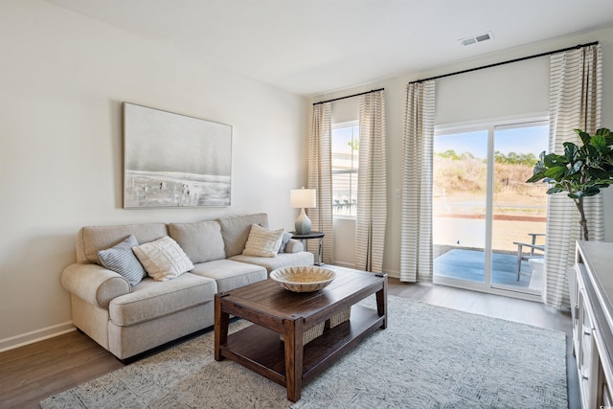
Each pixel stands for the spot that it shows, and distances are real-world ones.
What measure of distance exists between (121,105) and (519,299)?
4650 millimetres

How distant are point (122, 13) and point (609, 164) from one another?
4313 millimetres

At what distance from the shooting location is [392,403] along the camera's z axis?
1.77m

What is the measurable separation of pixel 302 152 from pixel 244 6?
2.71 meters

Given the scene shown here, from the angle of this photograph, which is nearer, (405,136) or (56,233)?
(56,233)

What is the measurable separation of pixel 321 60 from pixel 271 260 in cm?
242

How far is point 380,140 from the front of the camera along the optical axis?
4.45 m

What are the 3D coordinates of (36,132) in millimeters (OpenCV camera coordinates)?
(-2164, -577, 2533)

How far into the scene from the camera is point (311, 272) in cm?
251

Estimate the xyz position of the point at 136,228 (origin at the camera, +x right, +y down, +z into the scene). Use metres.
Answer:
(-1.58, 0.22, 2.93)

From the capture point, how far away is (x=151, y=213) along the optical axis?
130 inches

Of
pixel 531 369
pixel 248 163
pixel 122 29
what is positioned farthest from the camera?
pixel 248 163

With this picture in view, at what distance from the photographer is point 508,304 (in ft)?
11.1

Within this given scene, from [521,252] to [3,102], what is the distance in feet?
16.6

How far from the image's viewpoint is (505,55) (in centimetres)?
353

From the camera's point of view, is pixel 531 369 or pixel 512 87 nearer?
pixel 531 369

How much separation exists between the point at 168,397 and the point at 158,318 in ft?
2.06

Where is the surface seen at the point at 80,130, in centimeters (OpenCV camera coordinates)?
(-198, -65, 278)

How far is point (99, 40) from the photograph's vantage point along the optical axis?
9.46 feet

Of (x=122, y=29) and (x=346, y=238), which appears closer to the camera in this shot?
(x=122, y=29)

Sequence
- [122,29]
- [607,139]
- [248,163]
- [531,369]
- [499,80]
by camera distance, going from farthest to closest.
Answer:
[248,163] → [499,80] → [122,29] → [607,139] → [531,369]

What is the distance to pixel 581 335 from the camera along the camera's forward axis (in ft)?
5.90

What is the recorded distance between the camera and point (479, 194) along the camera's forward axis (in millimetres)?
3832
